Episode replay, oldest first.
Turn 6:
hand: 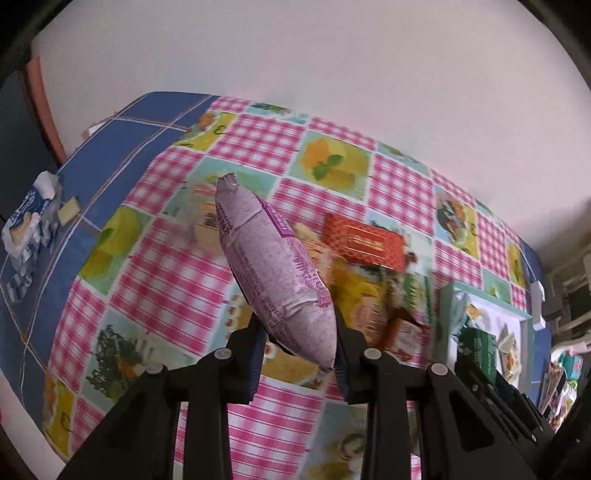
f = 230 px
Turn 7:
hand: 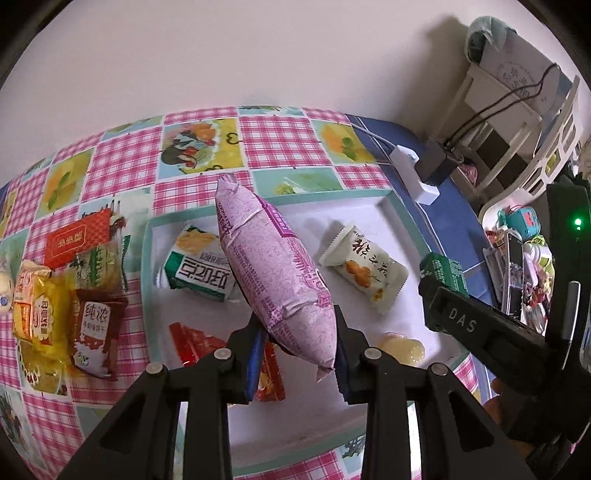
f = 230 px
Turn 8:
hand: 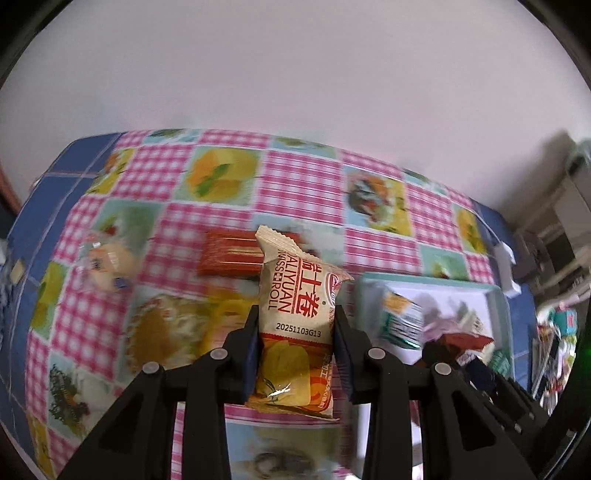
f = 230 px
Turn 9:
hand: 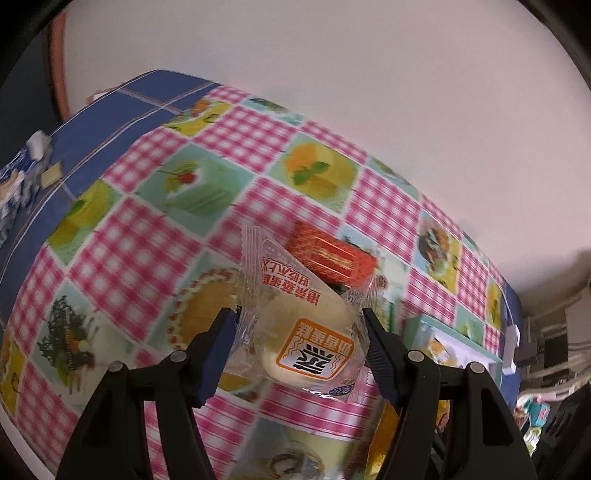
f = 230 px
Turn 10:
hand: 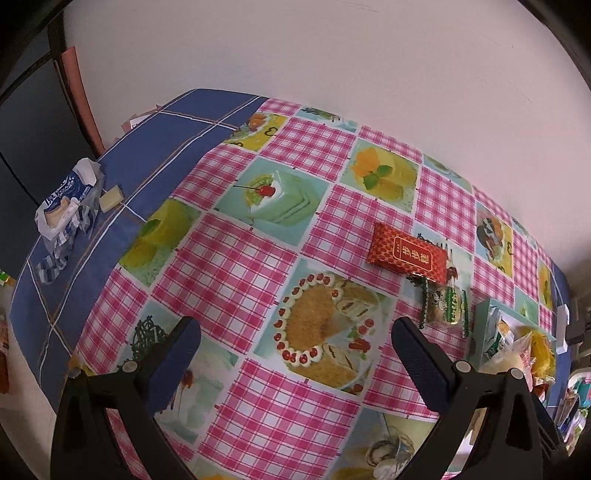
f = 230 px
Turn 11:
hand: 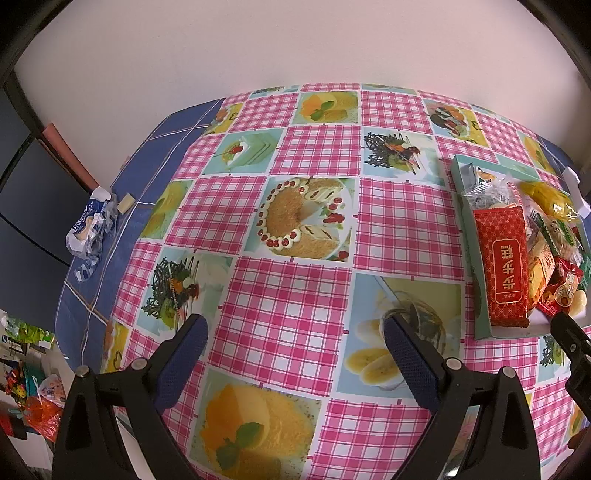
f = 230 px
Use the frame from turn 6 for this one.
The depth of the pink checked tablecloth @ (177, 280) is 214 mm.
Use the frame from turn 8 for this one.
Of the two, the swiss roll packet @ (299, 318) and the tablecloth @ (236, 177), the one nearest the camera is the swiss roll packet.
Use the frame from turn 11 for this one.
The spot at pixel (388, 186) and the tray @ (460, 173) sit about 97 mm from each other.
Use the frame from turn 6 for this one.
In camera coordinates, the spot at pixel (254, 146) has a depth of 320 mm.
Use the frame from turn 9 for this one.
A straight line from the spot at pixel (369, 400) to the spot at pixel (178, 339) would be 210 mm long.
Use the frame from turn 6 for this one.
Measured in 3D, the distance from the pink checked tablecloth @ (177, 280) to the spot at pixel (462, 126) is 496 mm.
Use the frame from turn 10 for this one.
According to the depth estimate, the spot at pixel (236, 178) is 294 mm from the camera.
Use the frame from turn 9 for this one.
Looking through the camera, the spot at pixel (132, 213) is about 208 mm away.
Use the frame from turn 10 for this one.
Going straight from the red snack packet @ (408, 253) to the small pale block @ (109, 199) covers 421 mm.
